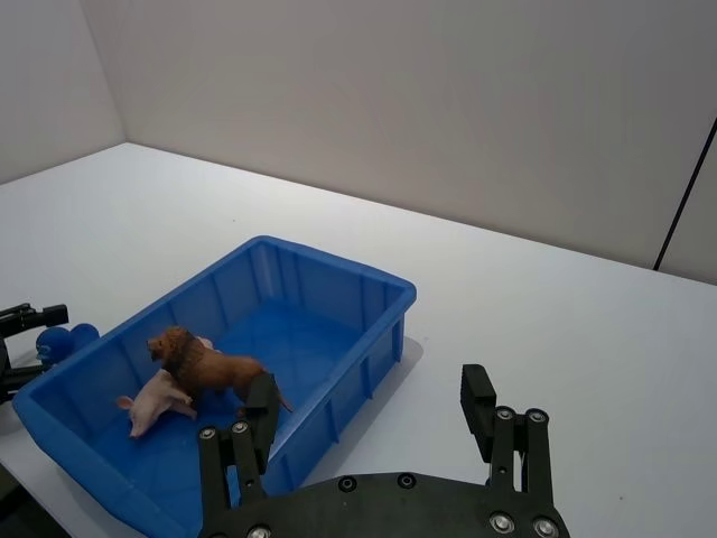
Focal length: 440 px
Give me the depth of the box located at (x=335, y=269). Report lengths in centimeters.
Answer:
About 39.1 centimeters
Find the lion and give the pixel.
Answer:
(x=208, y=367)
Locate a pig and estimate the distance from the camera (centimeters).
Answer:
(x=149, y=405), 32.5 centimeters
